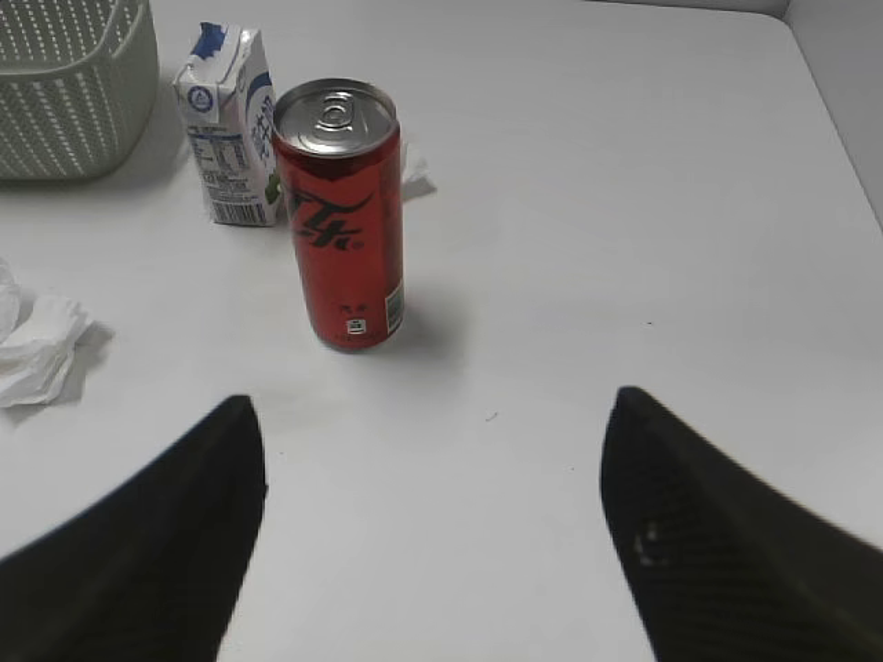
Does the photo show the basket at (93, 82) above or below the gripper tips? The basket at (93, 82) appears above the gripper tips in the photo.
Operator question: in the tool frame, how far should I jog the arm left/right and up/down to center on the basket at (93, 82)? In gripper coordinates, pointing the fingers straight at the basket at (93, 82) calls for a shift of 186 millimeters to the left and 30 millimeters up.
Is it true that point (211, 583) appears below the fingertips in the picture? Yes.
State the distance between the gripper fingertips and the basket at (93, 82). Right now, the basket at (93, 82) is 358 millimeters from the gripper tips.
